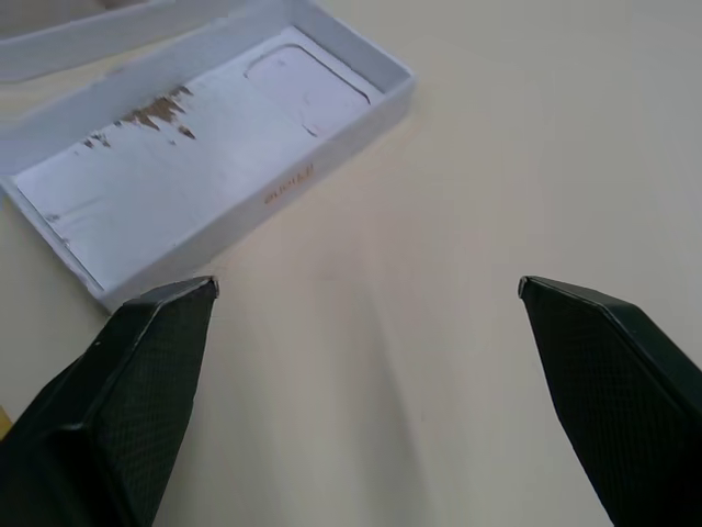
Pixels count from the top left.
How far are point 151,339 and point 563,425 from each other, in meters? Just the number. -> 0.078
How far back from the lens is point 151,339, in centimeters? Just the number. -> 6.8
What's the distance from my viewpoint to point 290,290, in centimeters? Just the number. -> 19.1
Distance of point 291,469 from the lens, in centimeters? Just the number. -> 15.5
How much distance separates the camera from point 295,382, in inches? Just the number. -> 6.7
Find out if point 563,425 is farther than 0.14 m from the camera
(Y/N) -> N
